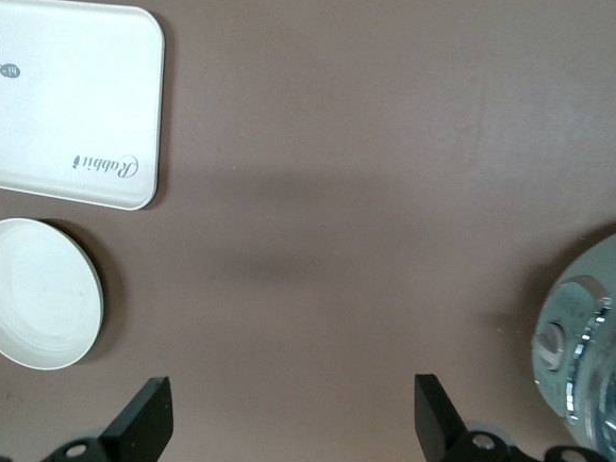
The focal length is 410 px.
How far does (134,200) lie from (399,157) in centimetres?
30.4

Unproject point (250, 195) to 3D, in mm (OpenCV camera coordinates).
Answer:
(-62, -39, 453)

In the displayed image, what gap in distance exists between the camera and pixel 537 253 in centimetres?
39.7

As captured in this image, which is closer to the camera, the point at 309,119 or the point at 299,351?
the point at 309,119

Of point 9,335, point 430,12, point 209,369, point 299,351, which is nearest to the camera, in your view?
point 430,12

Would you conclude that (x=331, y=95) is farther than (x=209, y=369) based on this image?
No

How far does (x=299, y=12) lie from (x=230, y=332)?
35.8 centimetres

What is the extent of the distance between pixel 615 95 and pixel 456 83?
0.138 meters

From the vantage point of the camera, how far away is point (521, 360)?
0.419m

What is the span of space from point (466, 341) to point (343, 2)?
1.195 feet

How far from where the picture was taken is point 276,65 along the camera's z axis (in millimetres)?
421

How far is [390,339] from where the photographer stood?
1.470 feet

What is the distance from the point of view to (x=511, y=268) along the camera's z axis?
406mm

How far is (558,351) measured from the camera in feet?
1.075

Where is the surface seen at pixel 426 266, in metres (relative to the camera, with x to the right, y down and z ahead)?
(0.123, 0.037, 0.425)

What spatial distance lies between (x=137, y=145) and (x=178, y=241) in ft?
0.382

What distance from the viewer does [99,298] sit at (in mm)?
507

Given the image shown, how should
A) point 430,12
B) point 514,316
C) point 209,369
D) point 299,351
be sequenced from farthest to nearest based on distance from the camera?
point 209,369
point 299,351
point 514,316
point 430,12

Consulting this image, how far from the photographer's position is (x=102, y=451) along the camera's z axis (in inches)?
4.20

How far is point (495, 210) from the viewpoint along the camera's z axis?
399 mm

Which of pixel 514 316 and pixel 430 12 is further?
pixel 514 316

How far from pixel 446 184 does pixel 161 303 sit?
35.9cm

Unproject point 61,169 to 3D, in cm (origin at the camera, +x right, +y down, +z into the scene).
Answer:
(-29.3, -7.3, 49.5)
